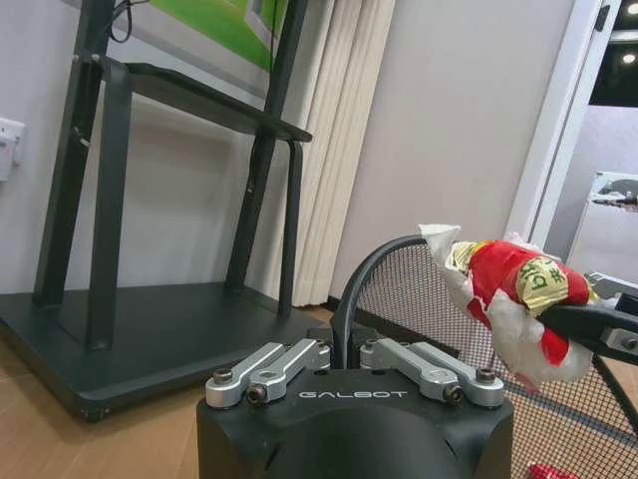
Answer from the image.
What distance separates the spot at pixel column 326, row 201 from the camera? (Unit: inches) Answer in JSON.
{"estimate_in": 55}
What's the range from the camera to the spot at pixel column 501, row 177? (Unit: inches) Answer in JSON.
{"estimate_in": 49}
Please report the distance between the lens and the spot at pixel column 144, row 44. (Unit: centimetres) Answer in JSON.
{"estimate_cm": 92}
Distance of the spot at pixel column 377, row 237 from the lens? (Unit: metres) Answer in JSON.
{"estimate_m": 1.48}
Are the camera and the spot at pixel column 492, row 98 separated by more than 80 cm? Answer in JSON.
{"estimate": true}
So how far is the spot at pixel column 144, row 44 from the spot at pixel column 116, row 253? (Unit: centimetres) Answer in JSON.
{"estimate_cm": 54}
